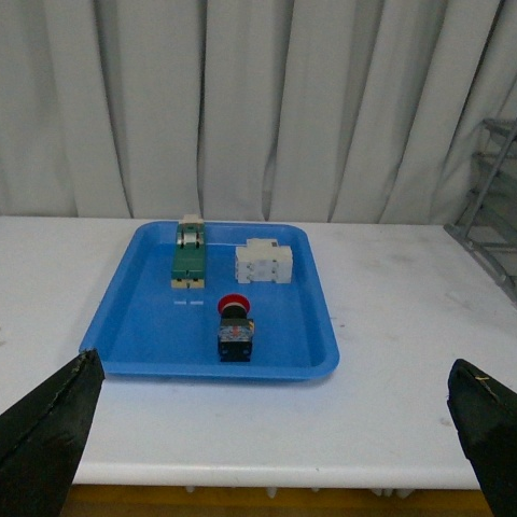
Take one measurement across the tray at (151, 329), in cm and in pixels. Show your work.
Actual size ~ 26.5 cm
Edge pixels: (103, 296), (324, 304)
Size in pixels = sqrt((324 - 103)**2 + (304 - 296)**2) = 221 px
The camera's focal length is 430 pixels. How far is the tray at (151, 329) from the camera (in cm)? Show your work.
Distance from the camera = focal length * actual size / size in pixels = 430 * 26.5 / 221 = 51.6 cm
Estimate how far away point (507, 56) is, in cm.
59.9
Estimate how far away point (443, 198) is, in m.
0.73
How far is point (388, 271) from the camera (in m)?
0.64
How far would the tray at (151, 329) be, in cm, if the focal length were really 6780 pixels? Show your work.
Distance from the camera = focal length * actual size / size in pixels = 6780 * 26.5 / 221 = 813.0 cm
